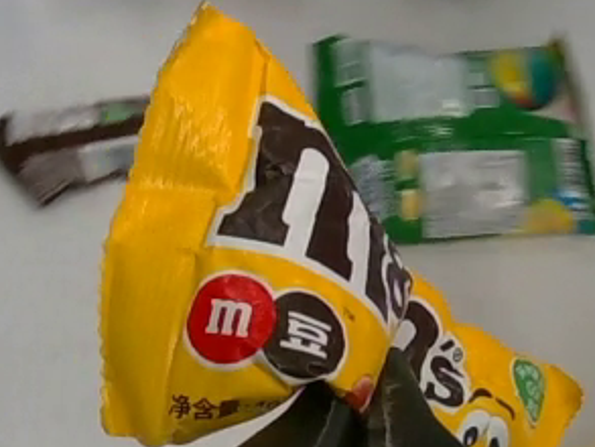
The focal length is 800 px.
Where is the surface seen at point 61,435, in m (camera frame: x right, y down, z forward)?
(-0.116, 0.106, 0.405)

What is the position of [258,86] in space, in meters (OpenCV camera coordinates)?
(-0.006, -0.022, 0.133)

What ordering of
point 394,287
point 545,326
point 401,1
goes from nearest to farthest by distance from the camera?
point 394,287 → point 545,326 → point 401,1

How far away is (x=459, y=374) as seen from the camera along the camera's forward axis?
17.7 centimetres

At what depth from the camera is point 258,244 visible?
125 millimetres

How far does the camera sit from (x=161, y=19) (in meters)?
0.502

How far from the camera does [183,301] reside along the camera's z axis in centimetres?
12.1

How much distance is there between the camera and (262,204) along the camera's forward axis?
5.01 inches

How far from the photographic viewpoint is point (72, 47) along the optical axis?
48.8cm

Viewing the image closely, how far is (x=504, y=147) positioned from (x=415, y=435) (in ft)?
1.267

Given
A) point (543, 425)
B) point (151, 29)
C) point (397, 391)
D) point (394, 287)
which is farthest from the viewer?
point (151, 29)

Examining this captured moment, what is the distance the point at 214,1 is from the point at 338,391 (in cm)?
42.9

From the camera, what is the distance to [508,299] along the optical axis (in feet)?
1.509

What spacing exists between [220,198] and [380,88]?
0.363 meters

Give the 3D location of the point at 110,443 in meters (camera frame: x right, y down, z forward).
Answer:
(-0.092, 0.111, 0.406)

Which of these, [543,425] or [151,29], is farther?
[151,29]

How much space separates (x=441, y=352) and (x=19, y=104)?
36.1 centimetres

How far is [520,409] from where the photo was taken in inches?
7.60

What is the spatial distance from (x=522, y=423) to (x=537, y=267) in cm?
29.4

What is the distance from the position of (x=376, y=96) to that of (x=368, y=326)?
35.3cm

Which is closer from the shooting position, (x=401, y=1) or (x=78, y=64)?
(x=78, y=64)

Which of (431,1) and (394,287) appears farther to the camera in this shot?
(431,1)

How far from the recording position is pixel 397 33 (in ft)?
1.710
